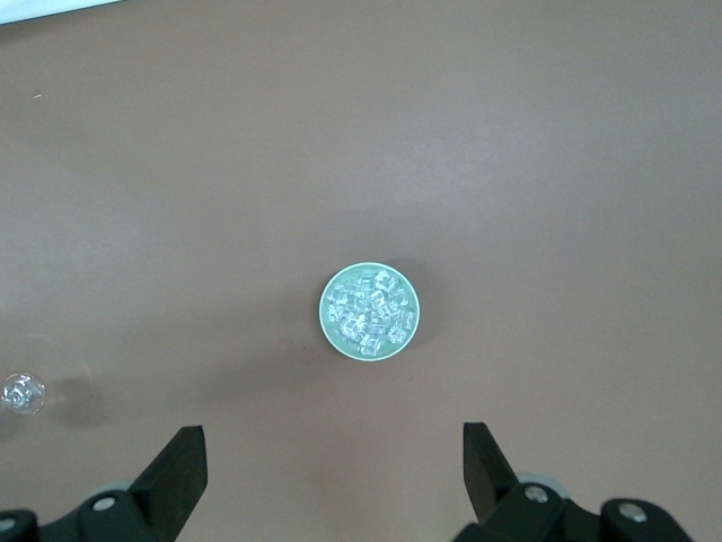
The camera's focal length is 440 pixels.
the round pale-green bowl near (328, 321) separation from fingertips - 43.8 cm.
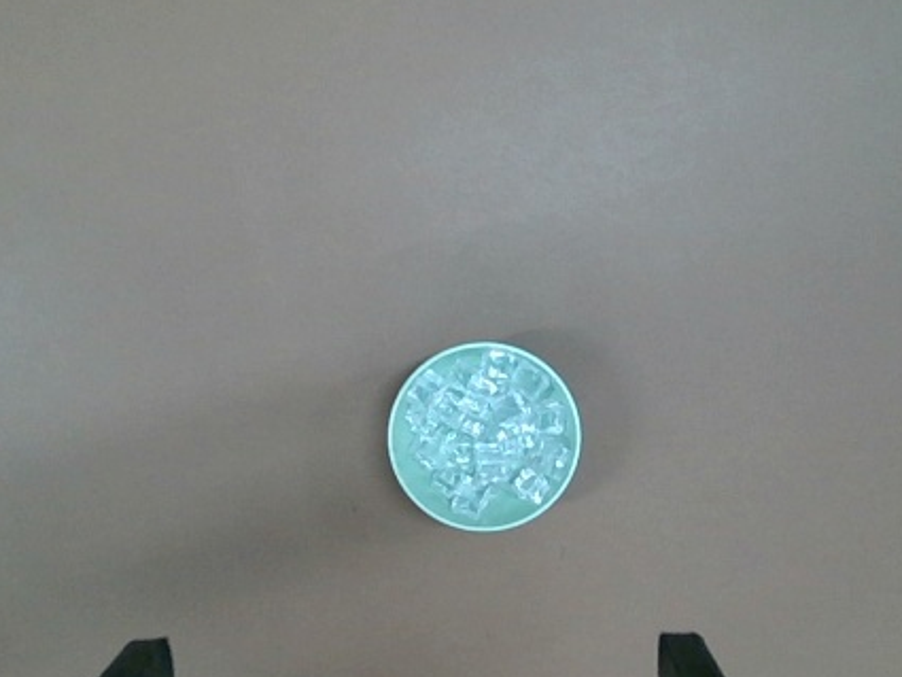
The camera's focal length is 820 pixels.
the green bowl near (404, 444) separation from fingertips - 42.4 cm.
